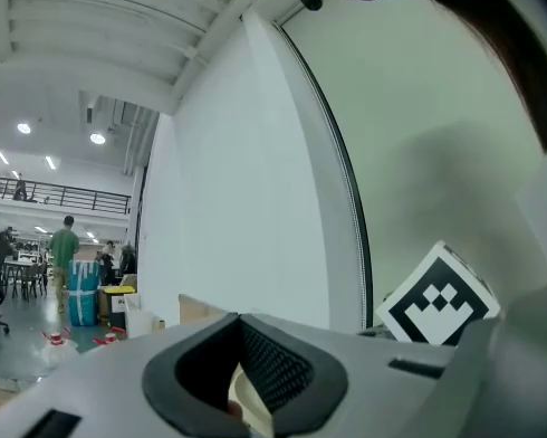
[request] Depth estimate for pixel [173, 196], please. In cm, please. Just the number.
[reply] 96.0
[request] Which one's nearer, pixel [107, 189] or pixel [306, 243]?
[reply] pixel [306, 243]
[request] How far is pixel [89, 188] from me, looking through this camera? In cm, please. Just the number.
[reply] 410.4
